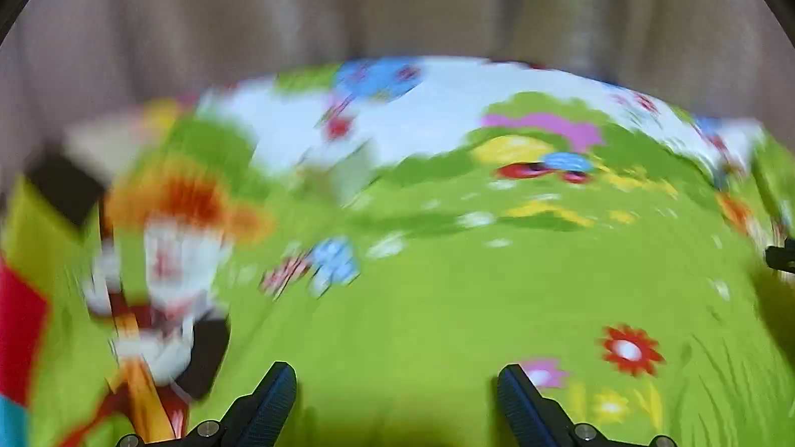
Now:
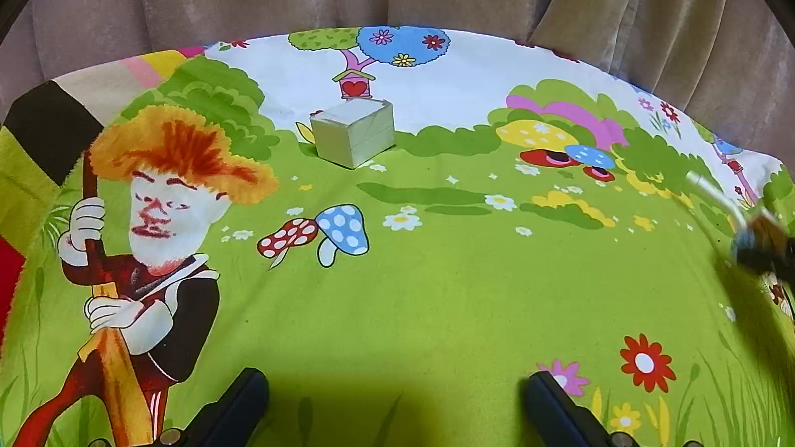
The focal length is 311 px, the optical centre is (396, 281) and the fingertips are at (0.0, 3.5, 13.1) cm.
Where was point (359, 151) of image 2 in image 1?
[348, 186]
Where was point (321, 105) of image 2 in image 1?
[311, 144]
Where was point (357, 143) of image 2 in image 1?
[345, 178]
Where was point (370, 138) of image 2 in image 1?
[357, 173]
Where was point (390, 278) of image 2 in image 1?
[377, 300]
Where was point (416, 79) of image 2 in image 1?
[394, 112]
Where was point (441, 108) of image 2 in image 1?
[419, 135]
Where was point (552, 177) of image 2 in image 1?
[527, 187]
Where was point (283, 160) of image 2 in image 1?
[279, 200]
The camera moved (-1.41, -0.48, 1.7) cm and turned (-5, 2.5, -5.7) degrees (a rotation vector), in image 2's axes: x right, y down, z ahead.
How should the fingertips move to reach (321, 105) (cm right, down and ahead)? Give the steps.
Match in image 1: (311, 144)
Lens distortion: too large to triangulate
Depth ≈ 23.8 cm
Right of the camera ≈ -6.6 cm
Down from the camera ≈ -15.6 cm
Offset = (right, down, depth) − fingertips = (-6.6, -15.6, 23.8) − (0.0, 3.5, 13.1) = (-6.6, -19.1, 10.7) cm
If I closed now, would that point be between the fingertips? no
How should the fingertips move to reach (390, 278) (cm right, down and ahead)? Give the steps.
Match in image 1: (377, 300)
Lens distortion: small
Without the rotation = (377, 300) rotated by (5, -2.5, 5.7) degrees = (363, 270)
Parallax in x = 363 − 390 = -27 px
Pixels from centre = 363 − 396 = -33 px
Depth = (focal length × move right − pixels from centre × move ahead) ÷ parallax = (311 × (-1.41) − (-33) × 1.7) ÷ (-27) = (-438.51 − (-56.1)) ÷ (-27) = -382.41 ÷ (-27) = 14.2 cm
Right of the camera = (x − centre x) × depth ÷ focal length = (390 − 396) × 14.2 ÷ 311 = -0.3 cm
Down from the camera = (y − centre y) × depth ÷ focal length = (278 − 281) × 14.2 ÷ 311 = -0.1 cm
Offset = (right, down, depth) − fingertips = (-0.3, -0.1, 14.2) − (0.0, 3.5, 13.1) = (-0.3, -3.6, 1.1) cm
If I closed now, would that point be between the fingertips? no
